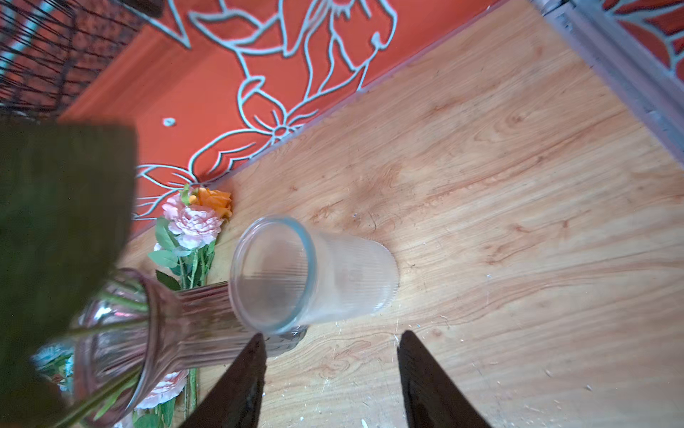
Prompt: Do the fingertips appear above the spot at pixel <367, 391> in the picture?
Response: Yes.

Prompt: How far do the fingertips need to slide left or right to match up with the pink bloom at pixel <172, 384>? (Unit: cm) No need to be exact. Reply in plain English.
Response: 24 cm left, approximately.

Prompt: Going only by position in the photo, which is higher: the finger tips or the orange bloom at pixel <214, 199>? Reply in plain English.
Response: The orange bloom at pixel <214, 199> is higher in the photo.

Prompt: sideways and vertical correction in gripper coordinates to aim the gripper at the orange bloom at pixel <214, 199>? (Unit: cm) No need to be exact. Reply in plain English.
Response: You'd move 20 cm left and 9 cm down.

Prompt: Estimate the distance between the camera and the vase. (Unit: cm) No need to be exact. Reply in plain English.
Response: It's 17 cm away.

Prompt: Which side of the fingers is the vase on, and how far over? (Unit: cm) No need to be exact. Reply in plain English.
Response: Roughly 12 cm left.

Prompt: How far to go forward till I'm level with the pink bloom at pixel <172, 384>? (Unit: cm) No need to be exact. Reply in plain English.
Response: The pink bloom at pixel <172, 384>: 15 cm.

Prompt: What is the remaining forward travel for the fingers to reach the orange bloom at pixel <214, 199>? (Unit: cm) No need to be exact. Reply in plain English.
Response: The orange bloom at pixel <214, 199>: 32 cm.

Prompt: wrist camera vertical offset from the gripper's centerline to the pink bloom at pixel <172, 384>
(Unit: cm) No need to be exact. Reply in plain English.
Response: Move 30 cm down.

